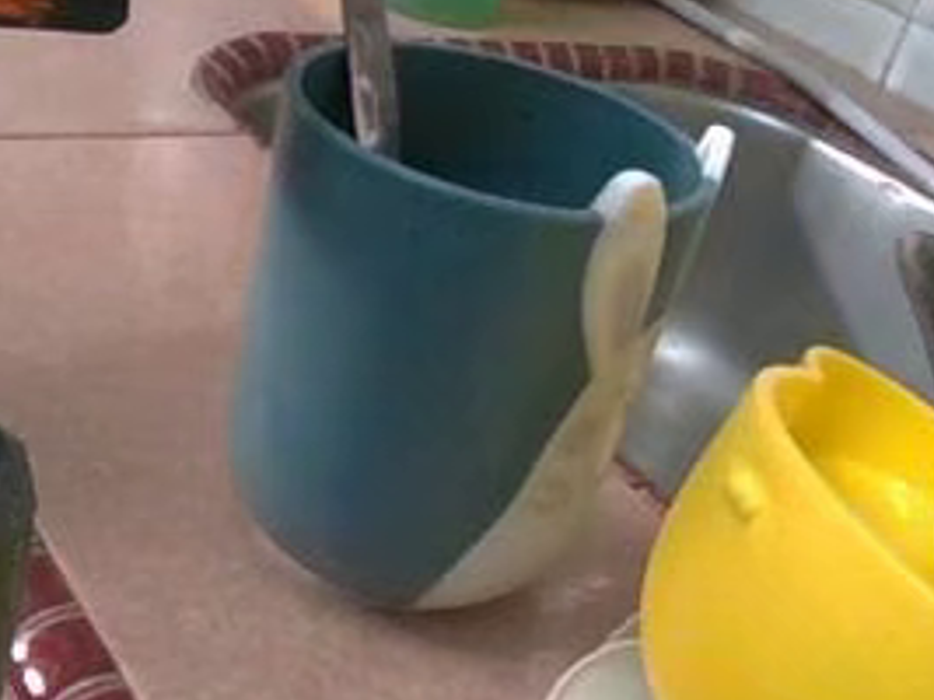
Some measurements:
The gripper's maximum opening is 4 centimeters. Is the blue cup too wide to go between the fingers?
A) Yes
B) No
A)

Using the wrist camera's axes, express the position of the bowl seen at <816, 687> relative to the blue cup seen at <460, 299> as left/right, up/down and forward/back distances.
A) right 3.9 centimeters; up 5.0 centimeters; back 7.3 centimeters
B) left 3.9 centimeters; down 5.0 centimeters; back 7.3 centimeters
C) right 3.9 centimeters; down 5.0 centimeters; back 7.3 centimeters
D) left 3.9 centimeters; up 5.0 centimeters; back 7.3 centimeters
C)

